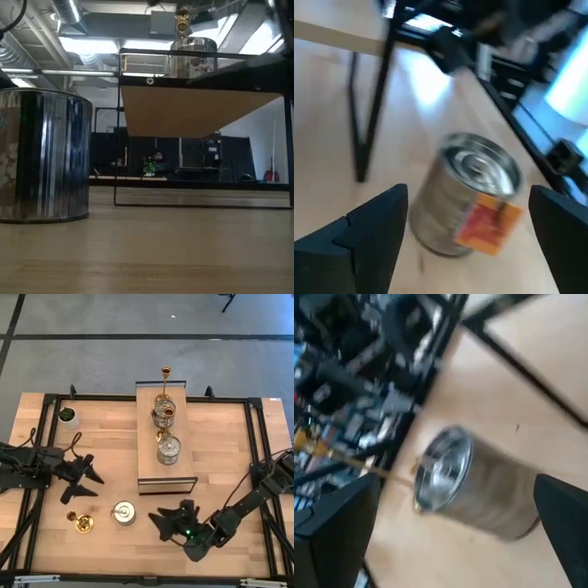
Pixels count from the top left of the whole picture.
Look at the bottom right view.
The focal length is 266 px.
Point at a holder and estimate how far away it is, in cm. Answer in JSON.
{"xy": [473, 486], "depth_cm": 19.2}
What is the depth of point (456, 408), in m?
0.425
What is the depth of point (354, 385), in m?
0.327
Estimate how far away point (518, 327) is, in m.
0.374
